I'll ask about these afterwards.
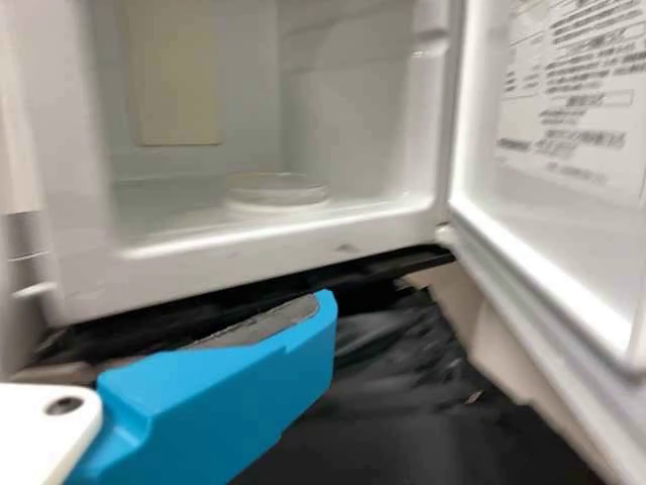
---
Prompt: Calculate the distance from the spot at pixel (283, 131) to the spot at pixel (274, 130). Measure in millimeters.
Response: 10 millimeters

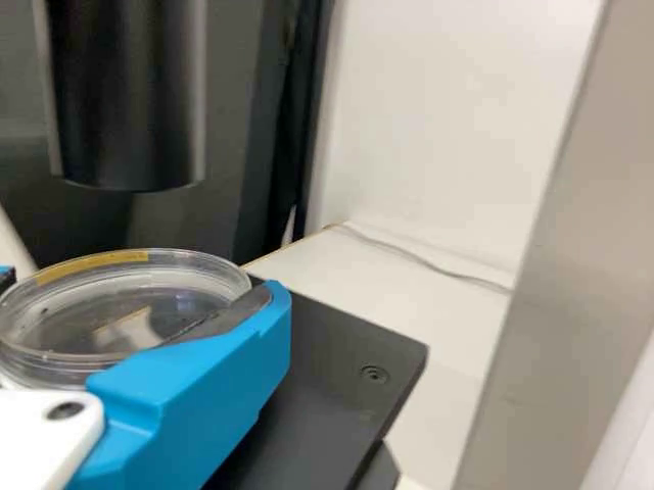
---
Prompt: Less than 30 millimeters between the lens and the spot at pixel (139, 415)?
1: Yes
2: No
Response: 2: No

